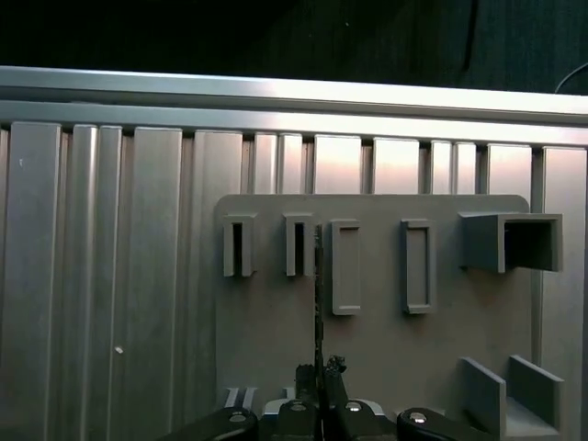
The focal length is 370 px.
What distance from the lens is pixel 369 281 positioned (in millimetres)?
235

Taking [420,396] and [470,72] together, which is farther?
[470,72]

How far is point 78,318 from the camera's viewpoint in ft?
0.77

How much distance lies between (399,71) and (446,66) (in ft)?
0.49

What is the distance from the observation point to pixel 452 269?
9.36 inches

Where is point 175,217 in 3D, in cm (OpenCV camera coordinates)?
(-7.6, -0.5, 23.6)

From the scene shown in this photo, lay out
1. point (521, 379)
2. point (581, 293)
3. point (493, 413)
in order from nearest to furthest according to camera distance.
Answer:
point (493, 413) < point (521, 379) < point (581, 293)

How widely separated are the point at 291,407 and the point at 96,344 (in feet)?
0.59

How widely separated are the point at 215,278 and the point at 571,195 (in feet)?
0.82

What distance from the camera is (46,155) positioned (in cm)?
23.4

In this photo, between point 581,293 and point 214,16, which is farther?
point 214,16

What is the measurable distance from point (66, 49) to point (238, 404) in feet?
3.93

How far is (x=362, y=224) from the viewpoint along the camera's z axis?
235mm

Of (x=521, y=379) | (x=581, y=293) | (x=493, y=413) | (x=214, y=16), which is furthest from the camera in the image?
(x=214, y=16)

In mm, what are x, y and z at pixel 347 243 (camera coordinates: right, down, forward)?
(34, 12, 229)

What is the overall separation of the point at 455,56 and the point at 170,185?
114.1 cm

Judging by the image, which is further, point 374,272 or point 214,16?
point 214,16

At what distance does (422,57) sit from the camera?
3.569 ft

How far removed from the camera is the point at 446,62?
109.3cm

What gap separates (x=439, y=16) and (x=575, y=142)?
1.06 m

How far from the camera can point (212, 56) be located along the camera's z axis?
105.0 centimetres

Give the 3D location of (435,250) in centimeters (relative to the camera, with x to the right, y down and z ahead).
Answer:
(9.0, 1.6, 22.7)

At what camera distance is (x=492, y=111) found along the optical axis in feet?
0.81
